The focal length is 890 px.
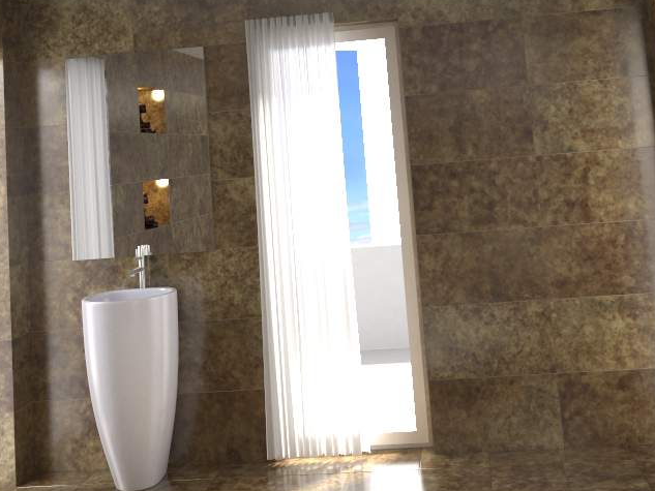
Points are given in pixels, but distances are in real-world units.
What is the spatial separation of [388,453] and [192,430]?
39.5 inches

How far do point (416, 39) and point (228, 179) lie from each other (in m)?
1.23

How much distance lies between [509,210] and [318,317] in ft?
3.64

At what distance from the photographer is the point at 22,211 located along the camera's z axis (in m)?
4.89

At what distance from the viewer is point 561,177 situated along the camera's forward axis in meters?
4.50

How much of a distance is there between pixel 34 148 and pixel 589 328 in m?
3.04

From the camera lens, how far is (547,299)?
458 centimetres

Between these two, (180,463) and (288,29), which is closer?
(288,29)

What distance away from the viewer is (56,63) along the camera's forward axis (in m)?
4.83

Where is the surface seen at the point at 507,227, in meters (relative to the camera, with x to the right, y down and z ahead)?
(0.91, -0.09, 4.57)

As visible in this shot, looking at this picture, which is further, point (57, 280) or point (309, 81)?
point (57, 280)

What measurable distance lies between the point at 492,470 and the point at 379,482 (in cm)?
53

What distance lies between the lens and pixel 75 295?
4.94m

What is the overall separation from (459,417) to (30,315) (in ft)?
7.53

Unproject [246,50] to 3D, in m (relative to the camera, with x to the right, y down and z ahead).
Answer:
(-0.43, -1.02, 4.67)

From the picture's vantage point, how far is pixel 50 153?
16.0 feet

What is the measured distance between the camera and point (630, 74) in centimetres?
439

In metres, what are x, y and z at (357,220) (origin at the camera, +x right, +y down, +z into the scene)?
(0.69, -0.59, 20.89)

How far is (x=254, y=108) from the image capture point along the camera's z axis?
4.66 meters

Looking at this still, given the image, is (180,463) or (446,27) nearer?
(446,27)

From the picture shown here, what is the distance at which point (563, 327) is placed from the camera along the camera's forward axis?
4.58 metres
